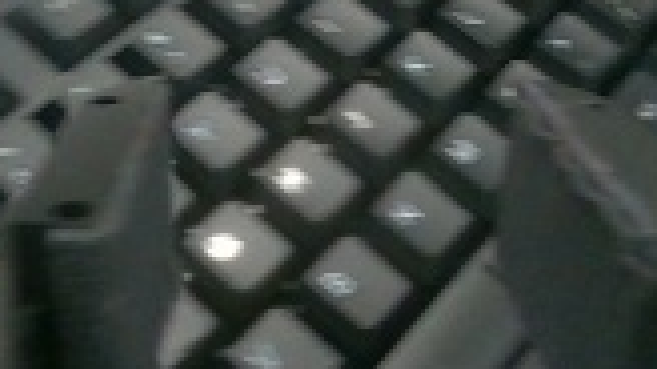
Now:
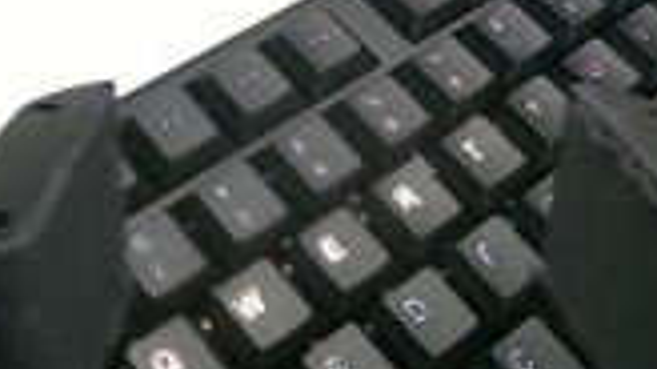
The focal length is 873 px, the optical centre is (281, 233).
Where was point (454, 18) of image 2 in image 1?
[117, 36]
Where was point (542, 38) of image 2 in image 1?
[214, 48]
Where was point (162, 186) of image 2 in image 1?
out of view
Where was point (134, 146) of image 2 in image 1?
out of view
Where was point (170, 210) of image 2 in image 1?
out of view
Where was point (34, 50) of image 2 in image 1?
out of view
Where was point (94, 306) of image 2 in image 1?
on the gripper
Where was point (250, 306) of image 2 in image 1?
out of view
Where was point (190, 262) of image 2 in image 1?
out of view
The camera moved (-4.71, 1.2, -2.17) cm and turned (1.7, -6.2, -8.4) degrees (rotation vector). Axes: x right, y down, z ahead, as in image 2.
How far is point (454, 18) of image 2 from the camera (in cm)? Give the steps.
Match in image 1: (117, 36)
Lens distortion: small
Without the rotation = (117, 36) rotated by (-1.7, 6.2, 8.4) degrees = (242, 51)
Parallax in x = 242 - 454 = -212 px
Pixels from centre = 242 - 281 = -39 px
Depth = (focal length * move right - pixels from centre * move ahead) / parallax = (873 * (-4.71) - (-39) * (-2.17)) / (-212) = (-4111.83 - 84.63) / (-212) = -4196.46 / (-212) = 19.8 cm
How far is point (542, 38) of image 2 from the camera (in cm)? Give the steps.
Match in image 1: (214, 48)
Lens distortion: small
Without the rotation = (214, 48) rotated by (-1.7, 6.2, 8.4) degrees = (334, 74)
Parallax in x = 334 - 542 = -208 px
Pixels from centre = 334 - 281 = 53 px
Depth = (focal length * move right - pixels from centre * move ahead) / parallax = (873 * (-4.71) - 53 * (-2.17)) / (-208) = (-4111.83 - (-115.01)) / (-208) = -3996.82 / (-208) = 19.2 cm
